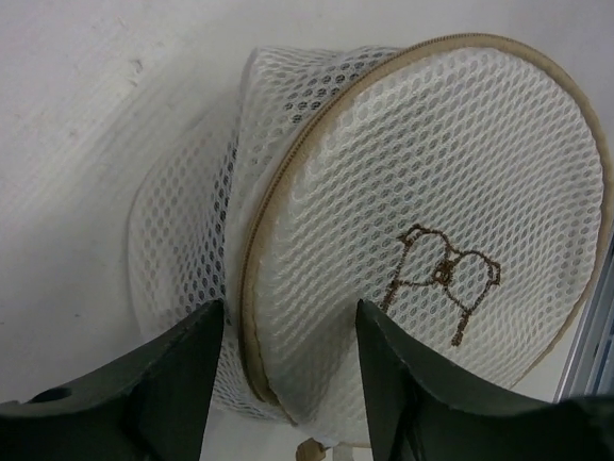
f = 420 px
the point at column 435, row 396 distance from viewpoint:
7 cm
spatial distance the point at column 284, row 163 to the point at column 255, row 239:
2 cm
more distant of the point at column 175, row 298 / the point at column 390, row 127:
The point at column 175, row 298
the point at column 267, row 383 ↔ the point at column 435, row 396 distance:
8 cm
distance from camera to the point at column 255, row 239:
12 cm
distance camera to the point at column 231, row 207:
13 cm
